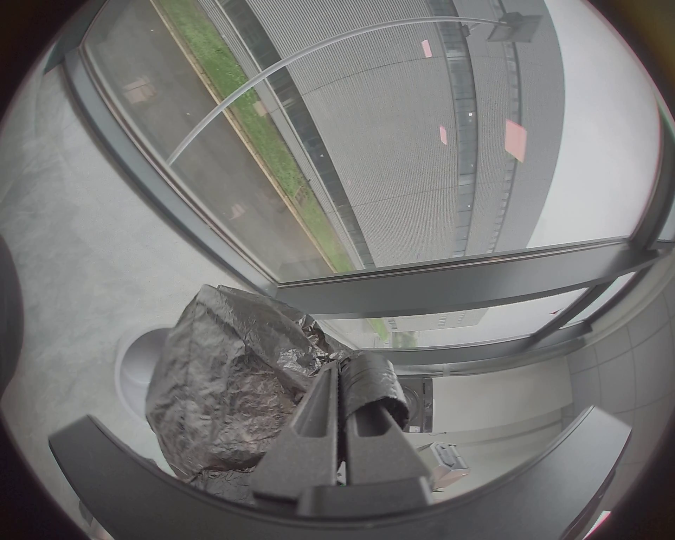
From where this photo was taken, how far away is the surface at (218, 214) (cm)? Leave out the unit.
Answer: 53.1
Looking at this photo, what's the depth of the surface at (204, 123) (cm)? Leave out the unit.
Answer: 28.1
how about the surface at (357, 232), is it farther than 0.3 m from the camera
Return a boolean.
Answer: True
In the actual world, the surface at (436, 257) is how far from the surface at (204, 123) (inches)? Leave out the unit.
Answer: 30.4
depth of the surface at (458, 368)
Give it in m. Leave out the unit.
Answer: 1.797
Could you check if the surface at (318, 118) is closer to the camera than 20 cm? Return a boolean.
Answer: False
